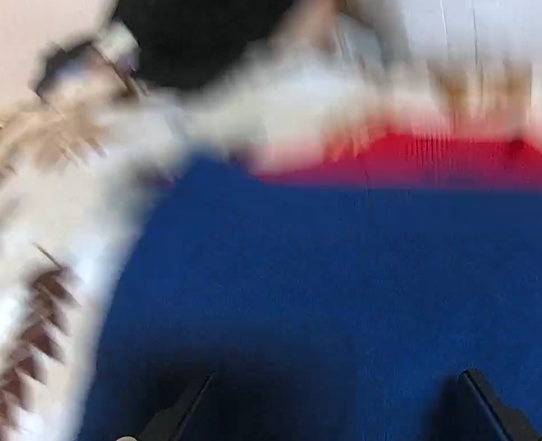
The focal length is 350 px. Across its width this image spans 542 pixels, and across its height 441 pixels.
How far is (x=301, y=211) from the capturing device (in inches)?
6.93

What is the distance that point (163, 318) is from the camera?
0.15 m

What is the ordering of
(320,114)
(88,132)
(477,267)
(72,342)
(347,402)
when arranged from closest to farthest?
1. (347,402)
2. (477,267)
3. (72,342)
4. (320,114)
5. (88,132)

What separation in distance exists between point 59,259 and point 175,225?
0.10 meters

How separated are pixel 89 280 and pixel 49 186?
16.6 centimetres

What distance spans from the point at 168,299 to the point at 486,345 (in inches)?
5.60

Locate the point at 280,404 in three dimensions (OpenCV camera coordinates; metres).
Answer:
(0.002, 0.067, 0.117)

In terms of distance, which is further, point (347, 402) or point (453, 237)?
point (453, 237)

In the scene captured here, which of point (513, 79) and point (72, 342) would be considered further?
point (513, 79)

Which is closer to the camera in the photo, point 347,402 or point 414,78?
point 347,402

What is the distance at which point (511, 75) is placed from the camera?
0.953 ft

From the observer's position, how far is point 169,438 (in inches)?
2.91

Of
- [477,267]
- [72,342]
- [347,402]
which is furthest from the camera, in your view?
[72,342]

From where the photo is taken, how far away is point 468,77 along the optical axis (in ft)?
0.99

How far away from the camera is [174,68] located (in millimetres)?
400

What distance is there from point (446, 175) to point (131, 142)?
10.80 inches

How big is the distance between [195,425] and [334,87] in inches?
12.24

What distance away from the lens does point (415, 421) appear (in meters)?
0.10

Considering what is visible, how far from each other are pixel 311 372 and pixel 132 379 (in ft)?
0.27

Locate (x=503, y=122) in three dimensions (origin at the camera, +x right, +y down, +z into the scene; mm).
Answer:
(192, -93, 245)

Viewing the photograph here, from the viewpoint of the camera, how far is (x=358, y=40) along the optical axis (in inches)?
13.69

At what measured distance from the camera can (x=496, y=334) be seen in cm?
11.2

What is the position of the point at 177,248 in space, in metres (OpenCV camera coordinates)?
(-0.049, 0.013, 0.180)
